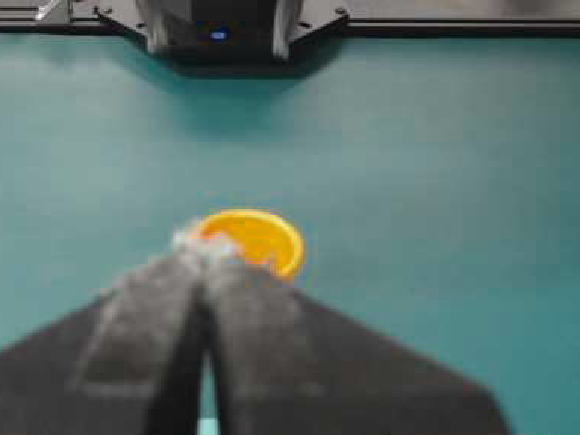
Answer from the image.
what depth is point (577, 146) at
about 63.4 cm
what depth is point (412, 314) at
about 49.1 cm
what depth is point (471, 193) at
about 58.4 cm
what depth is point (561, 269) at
about 53.0 cm
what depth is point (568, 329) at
about 49.1 cm
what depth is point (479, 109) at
about 66.6 cm
